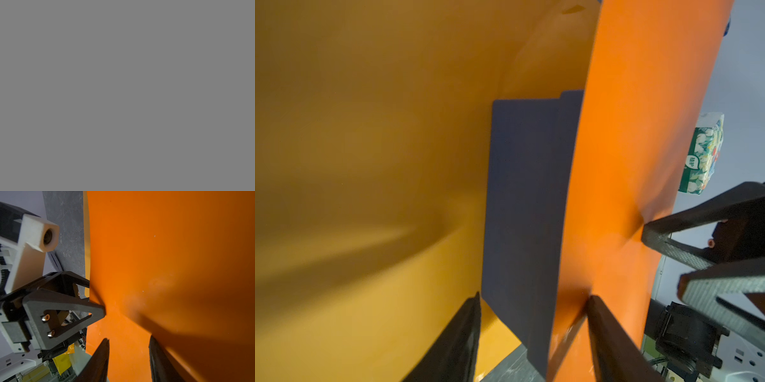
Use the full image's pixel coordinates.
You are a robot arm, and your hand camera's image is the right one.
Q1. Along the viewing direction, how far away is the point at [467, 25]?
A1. The point at [467, 25] sits about 104 mm away.

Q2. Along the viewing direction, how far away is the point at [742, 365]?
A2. The point at [742, 365] sits about 275 mm away.

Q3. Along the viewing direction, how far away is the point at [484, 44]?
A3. The point at [484, 44] sits about 112 mm away.

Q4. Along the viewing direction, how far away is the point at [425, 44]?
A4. The point at [425, 44] sits about 96 mm away.

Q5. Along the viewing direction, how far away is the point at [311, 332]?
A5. The point at [311, 332] sits about 98 mm away.

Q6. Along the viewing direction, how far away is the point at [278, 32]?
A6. The point at [278, 32] sits about 72 mm away.

